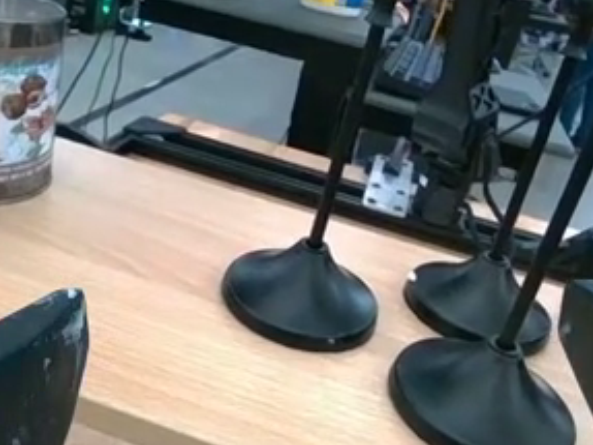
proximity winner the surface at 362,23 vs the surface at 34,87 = the surface at 34,87
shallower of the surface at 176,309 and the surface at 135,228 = the surface at 176,309
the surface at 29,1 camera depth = 31.4 cm
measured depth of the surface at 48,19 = 29.8 cm
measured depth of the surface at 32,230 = 29.3 cm
